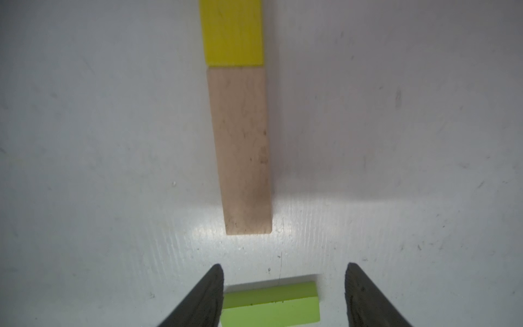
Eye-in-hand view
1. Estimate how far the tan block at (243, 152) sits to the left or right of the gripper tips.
left by 1.8 centimeters
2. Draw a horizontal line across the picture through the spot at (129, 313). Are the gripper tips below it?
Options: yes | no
no
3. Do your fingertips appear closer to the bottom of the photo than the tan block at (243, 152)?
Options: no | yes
yes
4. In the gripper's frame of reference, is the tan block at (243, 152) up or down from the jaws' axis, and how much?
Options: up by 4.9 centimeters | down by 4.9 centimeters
up by 4.9 centimeters
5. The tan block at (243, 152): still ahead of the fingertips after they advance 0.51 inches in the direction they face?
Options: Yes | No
Yes
